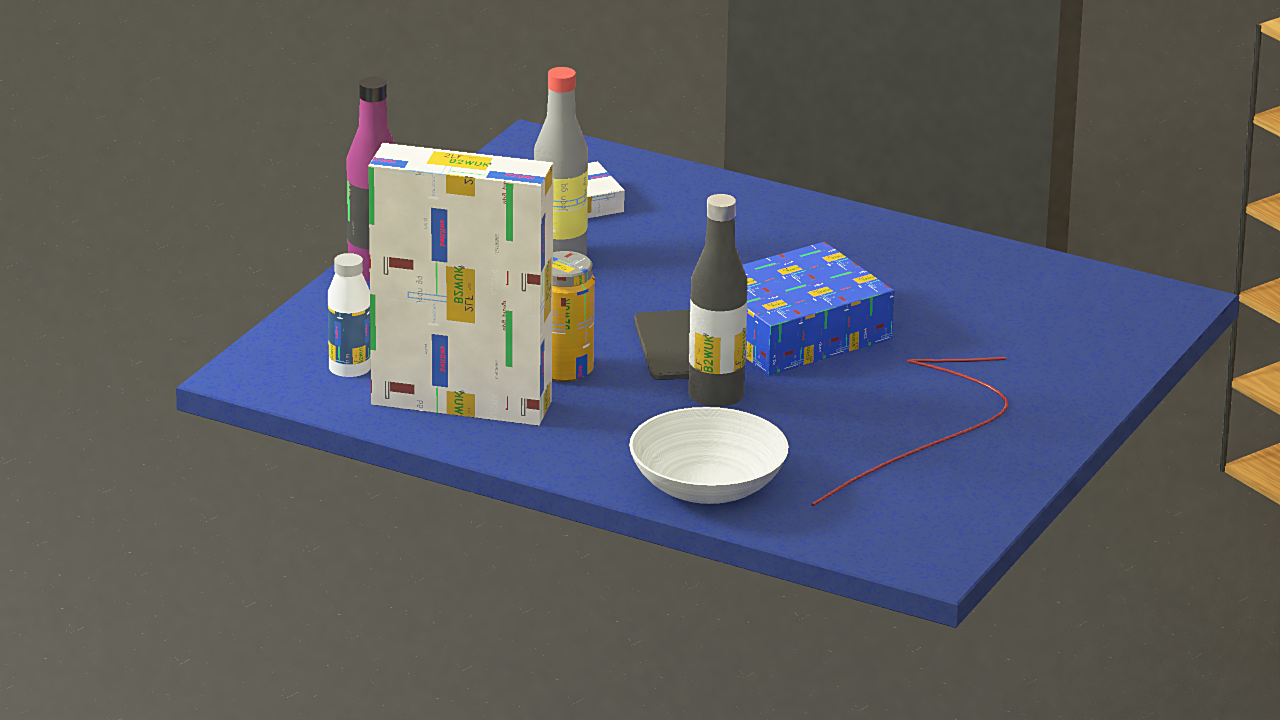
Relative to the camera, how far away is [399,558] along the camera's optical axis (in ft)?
21.743

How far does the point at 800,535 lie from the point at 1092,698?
4.434ft

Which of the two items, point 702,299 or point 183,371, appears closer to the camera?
point 702,299

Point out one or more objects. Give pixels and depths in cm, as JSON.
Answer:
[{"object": "box", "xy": [812, 308], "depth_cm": 539.1}, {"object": "phone", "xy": [665, 342], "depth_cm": 542.9}]

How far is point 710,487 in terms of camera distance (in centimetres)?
508.2

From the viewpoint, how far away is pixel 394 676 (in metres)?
6.369

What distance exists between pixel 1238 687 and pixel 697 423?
4.589ft

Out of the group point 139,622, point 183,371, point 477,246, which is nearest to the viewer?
point 477,246

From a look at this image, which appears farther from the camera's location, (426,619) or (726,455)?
(426,619)

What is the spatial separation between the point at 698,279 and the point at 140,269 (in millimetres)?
2227

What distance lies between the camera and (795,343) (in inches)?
212.02

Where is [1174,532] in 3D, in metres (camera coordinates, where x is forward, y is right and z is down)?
(6.719, 0.719, 0.232)

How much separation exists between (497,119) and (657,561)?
136.3 cm

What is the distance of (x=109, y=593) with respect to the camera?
653.7 centimetres

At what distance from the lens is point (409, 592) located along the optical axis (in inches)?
257.92

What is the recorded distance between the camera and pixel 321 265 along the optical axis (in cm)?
736.4

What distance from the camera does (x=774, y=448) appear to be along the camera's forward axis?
518.0 centimetres

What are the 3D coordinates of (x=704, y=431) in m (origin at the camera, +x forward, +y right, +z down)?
(5.222, 0.067, 0.075)
